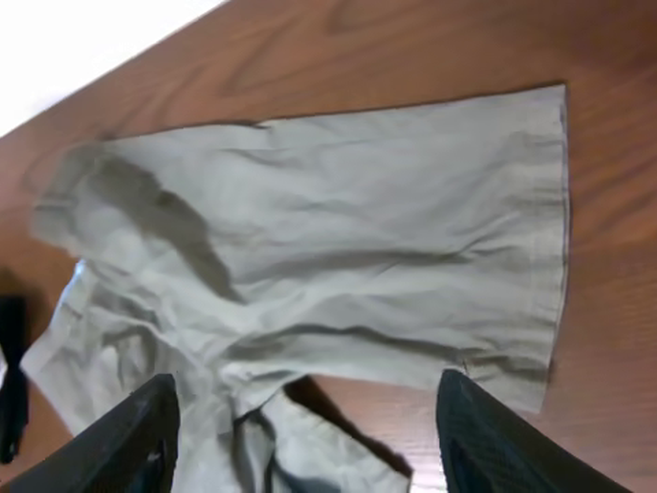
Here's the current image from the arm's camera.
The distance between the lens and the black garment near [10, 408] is 56.7 centimeters.
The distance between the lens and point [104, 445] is 6.2 centimeters.
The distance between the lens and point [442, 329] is 35.5 centimeters.
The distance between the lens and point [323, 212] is 41.2 centimeters.
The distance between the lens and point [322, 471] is 38.6 centimeters.
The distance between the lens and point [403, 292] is 37.2 centimeters.
